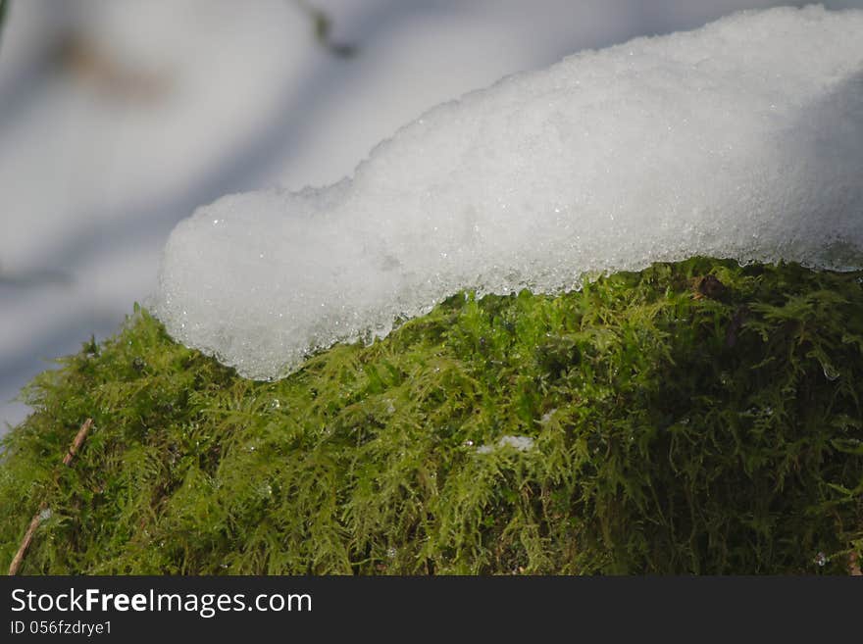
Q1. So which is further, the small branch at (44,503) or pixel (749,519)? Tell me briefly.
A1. The small branch at (44,503) is the more distant one.

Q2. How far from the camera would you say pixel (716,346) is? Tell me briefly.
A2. Close to 6.6 inches.

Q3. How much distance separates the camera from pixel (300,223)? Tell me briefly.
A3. 7.4 inches, roughly.

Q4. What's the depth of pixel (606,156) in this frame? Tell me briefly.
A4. 6.8 inches or so.

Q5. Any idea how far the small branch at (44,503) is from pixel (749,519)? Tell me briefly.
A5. It's about 5.7 inches.

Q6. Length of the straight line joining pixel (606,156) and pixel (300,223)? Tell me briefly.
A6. That's roughly 2.4 inches.

